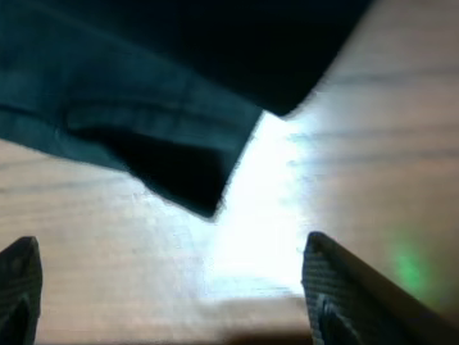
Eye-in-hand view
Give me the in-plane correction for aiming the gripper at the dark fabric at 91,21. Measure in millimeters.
left by 20 / up by 49
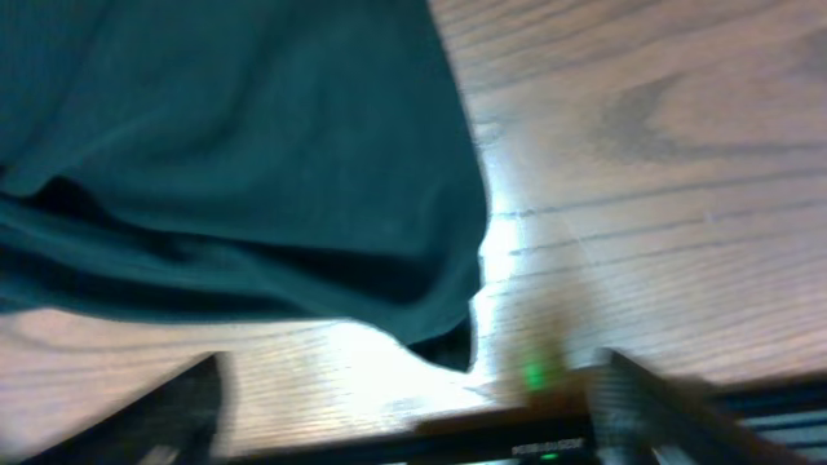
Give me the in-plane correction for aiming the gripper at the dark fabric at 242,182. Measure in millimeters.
left by 87 / up by 4
